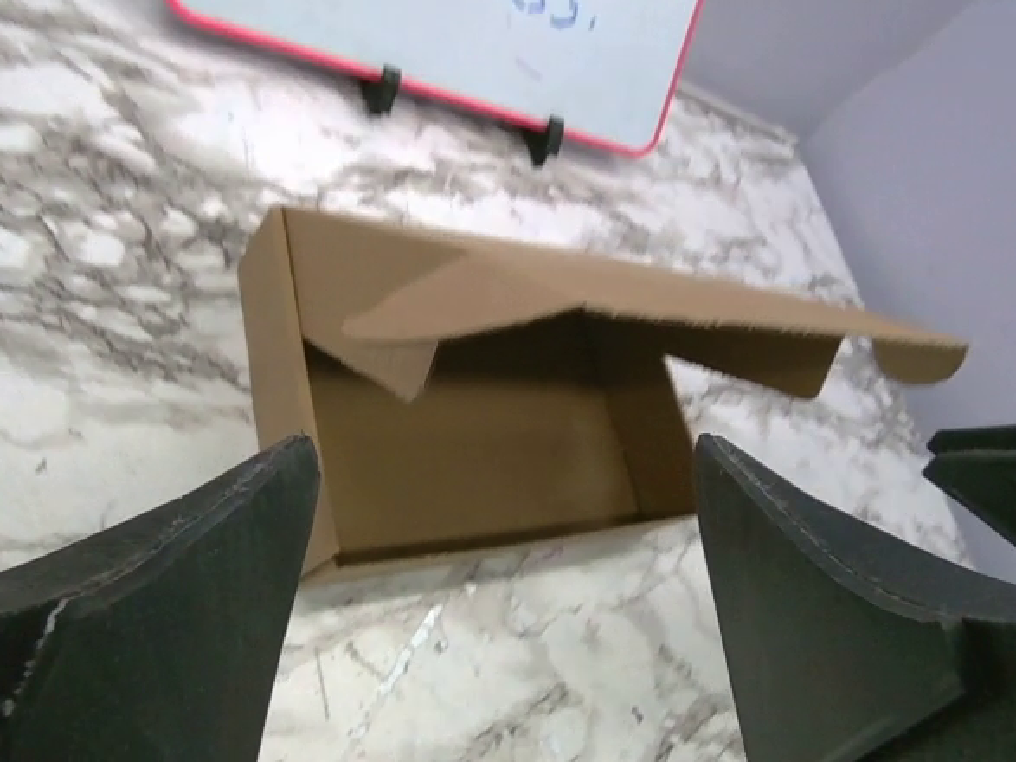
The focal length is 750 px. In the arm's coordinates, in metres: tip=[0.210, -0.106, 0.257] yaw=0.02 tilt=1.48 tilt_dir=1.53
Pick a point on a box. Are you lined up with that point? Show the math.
Box: pixel (443, 399)
Spot straight below the gripper: (182, 667)
Error right in the image ≈ 0.113 m
Error up in the image ≈ 0.168 m
Image right, in the arm's axes = (cos(yaw), sin(yaw)) = (cos(0.02), sin(0.02)) = (1.000, 0.020)
Image up, in the arm's axes = (-sin(yaw), cos(yaw)) = (-0.020, 1.000)
Move = error right * image right + error up * image up = 0.113 * (1.000, 0.020) + 0.168 * (-0.020, 1.000) = (0.110, 0.170) m
Target = tip + move = (0.210, -0.106) + (0.110, 0.170) = (0.320, 0.064) m
Length of the move = sqrt(0.110^2 + 0.170^2) = 0.202 m
Lined up (within 0.02 m)? 0.202 >= 0.02, so no
